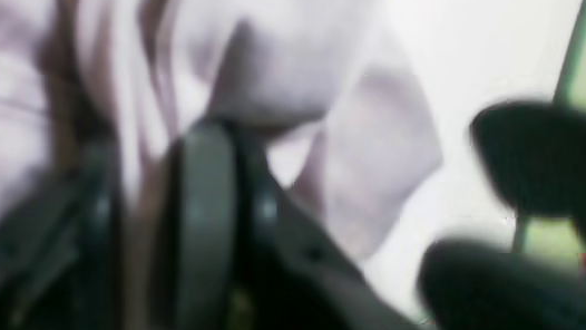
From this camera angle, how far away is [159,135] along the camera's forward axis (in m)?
0.109

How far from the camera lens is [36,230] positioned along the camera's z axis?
0.085 meters

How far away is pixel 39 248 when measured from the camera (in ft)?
0.266

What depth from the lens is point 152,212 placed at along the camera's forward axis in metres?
0.106

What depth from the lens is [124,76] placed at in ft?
0.351
